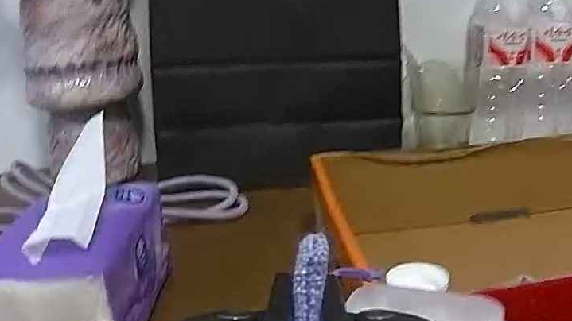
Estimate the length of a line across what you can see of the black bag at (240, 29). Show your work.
Real size ~ 24.4 cm
Edges: (149, 33), (400, 22)
Apparent size = sqrt((400 - 149)**2 + (33 - 22)**2) = 251 px
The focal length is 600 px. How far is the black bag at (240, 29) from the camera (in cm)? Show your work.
Distance = focal length * real size / apparent size = 600 * 24.4 / 251 = 58.3 cm
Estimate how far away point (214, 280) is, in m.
0.417
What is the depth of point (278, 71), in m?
0.577
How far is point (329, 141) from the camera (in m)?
0.595
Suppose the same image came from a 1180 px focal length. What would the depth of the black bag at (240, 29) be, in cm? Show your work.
Distance = focal length * real size / apparent size = 1180 * 24.4 / 251 = 114.7 cm
